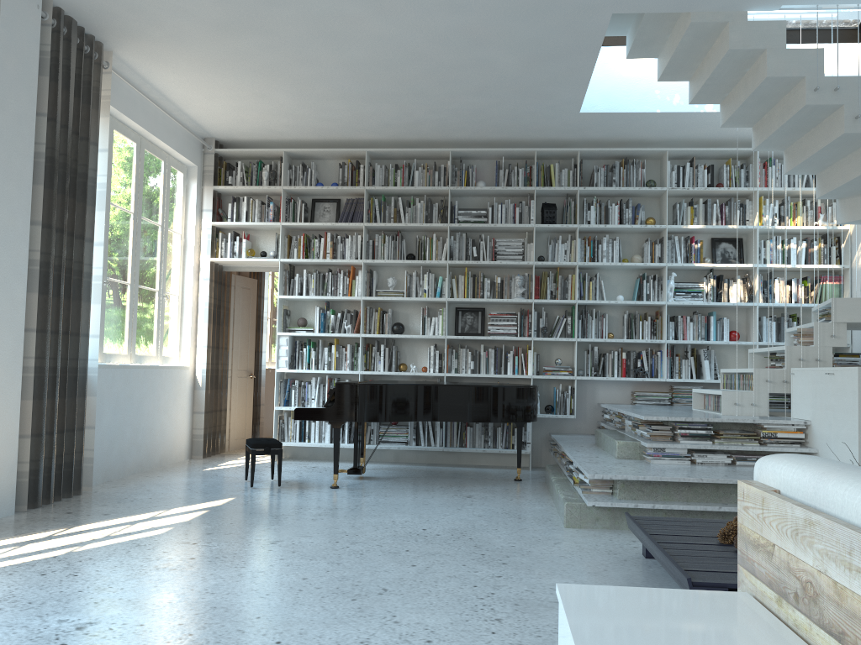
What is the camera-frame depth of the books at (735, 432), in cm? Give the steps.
Edges: (714, 432), (755, 432)
True size across the view ≈ 28.7 cm
Apparent size = 755 - 714 = 41 px
Focal length ≈ 750 px
Depth = focal length * true size / apparent size = 750 * 28.7 / 41 = 525.0 cm
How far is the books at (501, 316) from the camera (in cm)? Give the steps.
Edges: (488, 315), (517, 316)
True size across the view ≈ 28.3 cm
Apparent size = sqrt((517 - 488)^2 + (316 - 315)^2) = 29 px
Depth = focal length * true size / apparent size = 750 * 28.3 / 29 = 731.9 cm
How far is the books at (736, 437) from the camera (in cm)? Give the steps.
Edges: (714, 435), (758, 437)
True size across the view ≈ 30.9 cm
Apparent size = sqrt((758 - 714)^2 + (437 - 435)^2) = 44 px
Depth = focal length * true size / apparent size = 750 * 30.9 / 44 = 526.7 cm
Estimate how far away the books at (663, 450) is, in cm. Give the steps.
Edges: (644, 450), (687, 452)
True size across the view ≈ 29.6 cm
Apparent size = sqrt((687 - 644)^2 + (452 - 450)^2) = 43 px
Depth = focal length * true size / apparent size = 750 * 29.6 / 43 = 516.3 cm
